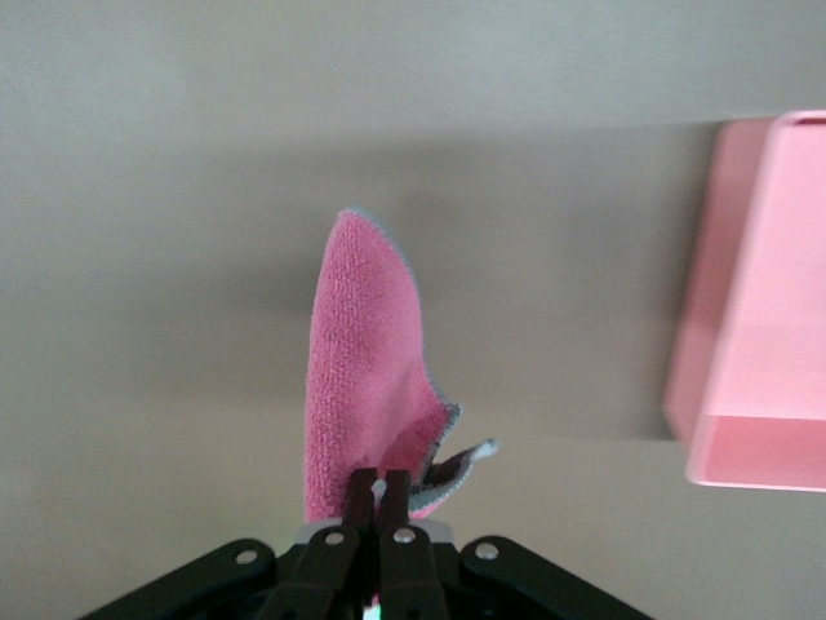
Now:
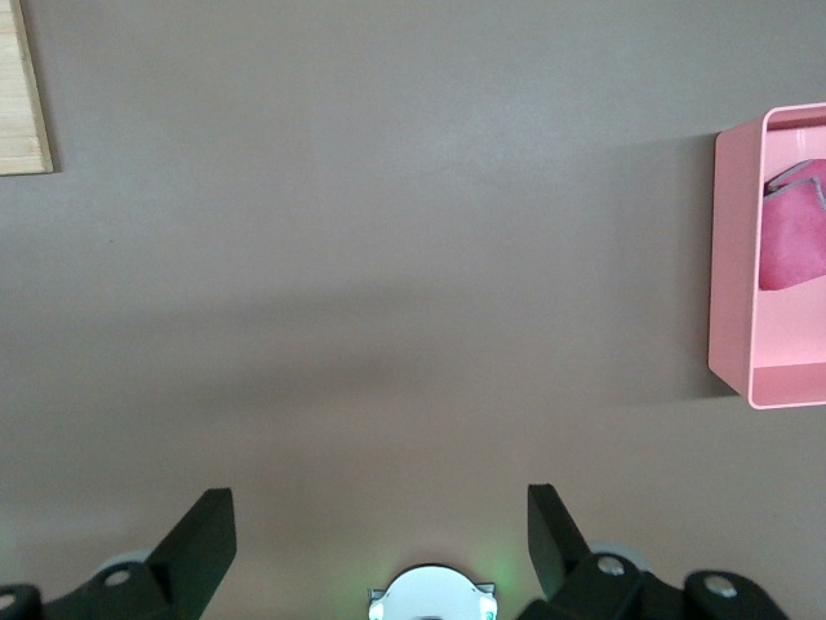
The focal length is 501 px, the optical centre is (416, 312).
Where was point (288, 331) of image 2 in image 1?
[175, 315]
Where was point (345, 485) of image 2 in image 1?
[246, 475]
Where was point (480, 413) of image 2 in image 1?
hidden
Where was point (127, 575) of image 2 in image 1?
on the gripper
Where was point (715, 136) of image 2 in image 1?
[718, 125]
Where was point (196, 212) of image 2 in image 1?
[58, 170]
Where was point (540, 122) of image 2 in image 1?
[477, 86]
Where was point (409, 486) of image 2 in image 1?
hidden
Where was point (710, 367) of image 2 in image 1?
[663, 408]
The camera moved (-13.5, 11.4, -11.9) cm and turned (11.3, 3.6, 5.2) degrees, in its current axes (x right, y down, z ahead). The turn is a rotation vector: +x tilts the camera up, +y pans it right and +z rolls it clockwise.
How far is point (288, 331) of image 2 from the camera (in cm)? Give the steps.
Match in image 1: (175, 315)
Lens distortion: small
With the camera's turn undone = (175, 315) rotated by (-11.3, -3.6, -5.2) degrees = (134, 442)
Disparity in x = 134 - 288 = -154 px
Pixels from centre = 134 - 416 = -282 px
Depth = (focal length × move right - pixels from centre × move ahead) / disparity = (501 × (-13.5) - (-282) × (-11.9)) / (-154) = (-6763.5 - 3355.8) / (-154) = -10119.3 / (-154) = 65.7 cm
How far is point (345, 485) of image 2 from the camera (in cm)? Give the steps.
Match in image 1: (246, 475)
Lens distortion: small
With the camera's turn undone = (246, 475) rotated by (-11.3, -3.6, -5.2) degrees = (214, 618)
Disparity in y = 618 - 485 = 133 px
Pixels from centre = 618 - 312 = 306 px
Depth = (focal length × move down - pixels from centre × move ahead) / disparity = (501 × 11.4 - 306 × (-11.9)) / 133 = (5711.4 - (-3641.4)) / 133 = 9352.8 / 133 = 70.3 cm
